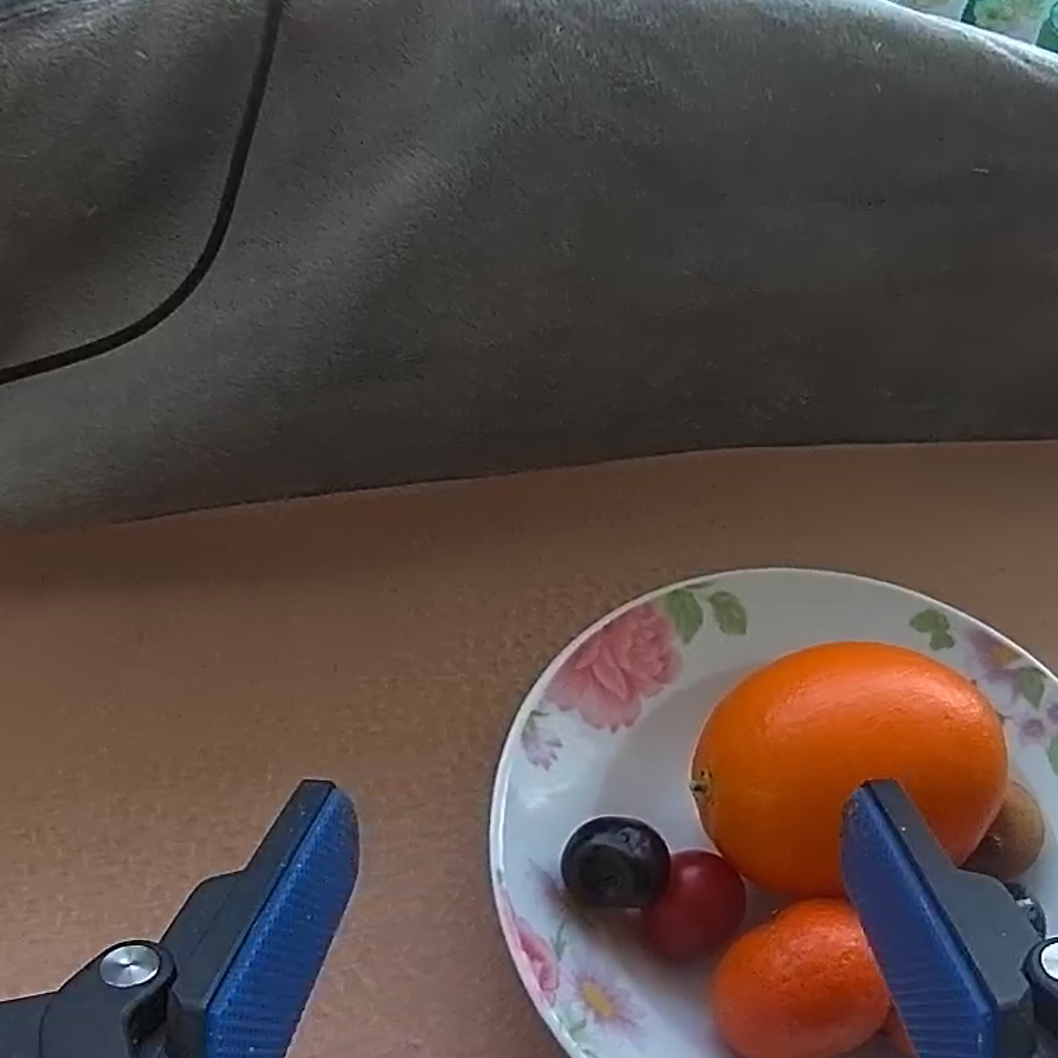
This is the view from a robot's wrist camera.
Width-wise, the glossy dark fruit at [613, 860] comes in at 23 millimeters.
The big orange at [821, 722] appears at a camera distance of 176 millimeters.
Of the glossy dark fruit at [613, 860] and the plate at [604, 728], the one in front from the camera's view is the glossy dark fruit.
